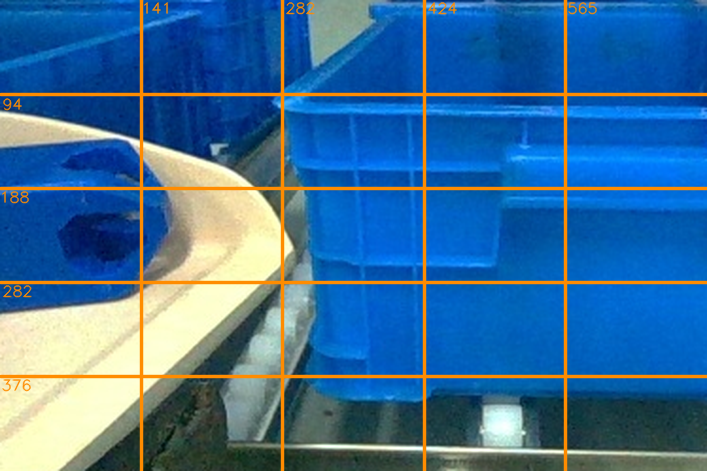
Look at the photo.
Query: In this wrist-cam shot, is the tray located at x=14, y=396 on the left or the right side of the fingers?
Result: left
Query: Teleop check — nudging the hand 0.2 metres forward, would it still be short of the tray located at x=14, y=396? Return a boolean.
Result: false
